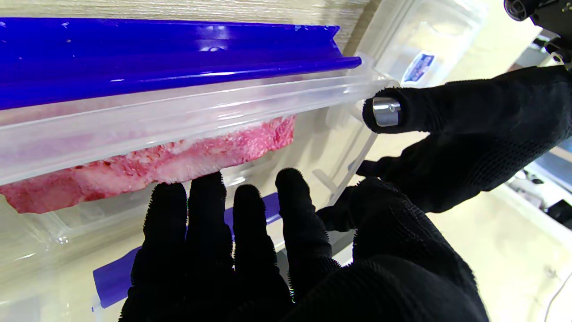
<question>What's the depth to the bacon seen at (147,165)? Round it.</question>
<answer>It's 12 centimeters away.</answer>
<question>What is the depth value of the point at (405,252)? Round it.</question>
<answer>About 6 centimeters.</answer>
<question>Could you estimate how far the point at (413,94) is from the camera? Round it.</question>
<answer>About 11 centimeters.</answer>
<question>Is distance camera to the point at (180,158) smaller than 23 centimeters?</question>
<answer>yes</answer>
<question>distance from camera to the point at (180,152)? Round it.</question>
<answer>Depth: 12 centimeters.</answer>
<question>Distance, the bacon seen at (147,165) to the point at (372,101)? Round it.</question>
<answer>They're about 11 centimeters apart.</answer>
